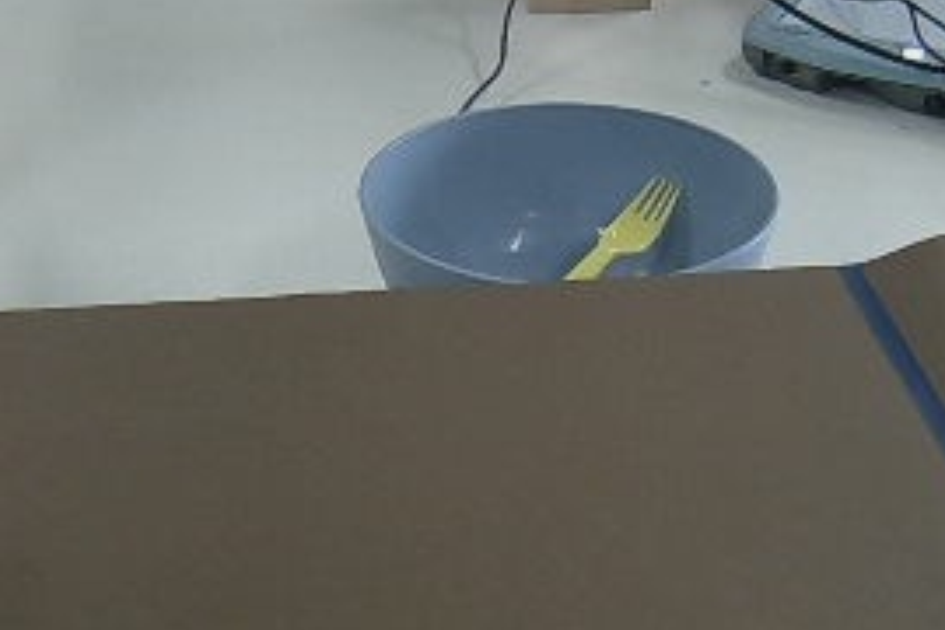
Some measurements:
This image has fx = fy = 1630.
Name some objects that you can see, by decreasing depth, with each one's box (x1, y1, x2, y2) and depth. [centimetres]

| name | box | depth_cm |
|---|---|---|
| blue plastic bowl | [360, 105, 777, 287] | 82.2 |
| yellow fork | [564, 175, 682, 280] | 82.2 |

